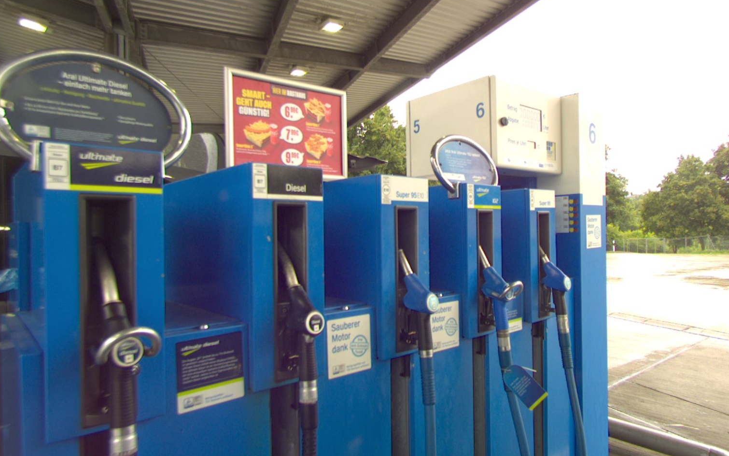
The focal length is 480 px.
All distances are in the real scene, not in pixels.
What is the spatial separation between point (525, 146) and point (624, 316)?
7942 mm

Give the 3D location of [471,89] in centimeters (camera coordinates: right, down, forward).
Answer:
(46, -57, 204)

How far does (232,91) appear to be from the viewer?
1461 mm

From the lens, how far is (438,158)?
1.88 metres

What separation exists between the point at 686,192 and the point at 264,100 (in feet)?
185

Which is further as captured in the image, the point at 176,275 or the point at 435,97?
the point at 176,275

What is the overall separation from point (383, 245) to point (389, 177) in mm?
441

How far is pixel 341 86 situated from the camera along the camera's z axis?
1658mm

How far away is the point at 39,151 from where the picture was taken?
2.10m

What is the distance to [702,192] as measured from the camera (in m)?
46.6

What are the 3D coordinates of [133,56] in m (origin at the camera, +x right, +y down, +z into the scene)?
(-0.49, -0.35, 1.04)

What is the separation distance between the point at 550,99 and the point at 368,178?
905 millimetres

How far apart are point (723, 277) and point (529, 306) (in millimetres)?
11245

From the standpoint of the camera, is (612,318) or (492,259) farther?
(492,259)

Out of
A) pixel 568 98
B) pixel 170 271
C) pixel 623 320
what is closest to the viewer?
pixel 568 98

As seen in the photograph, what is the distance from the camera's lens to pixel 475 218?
1.77 meters

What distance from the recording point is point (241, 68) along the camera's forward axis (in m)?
1.41

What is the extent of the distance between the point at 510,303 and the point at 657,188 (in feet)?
180

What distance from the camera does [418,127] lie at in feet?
7.32

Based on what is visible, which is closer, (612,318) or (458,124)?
(458,124)

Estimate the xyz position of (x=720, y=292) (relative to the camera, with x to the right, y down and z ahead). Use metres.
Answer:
(9.04, 1.58, 11.78)

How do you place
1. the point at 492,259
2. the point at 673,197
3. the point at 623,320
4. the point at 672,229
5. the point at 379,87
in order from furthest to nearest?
the point at 672,229 > the point at 673,197 > the point at 492,259 > the point at 623,320 > the point at 379,87

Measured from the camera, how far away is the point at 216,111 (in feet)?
3.47
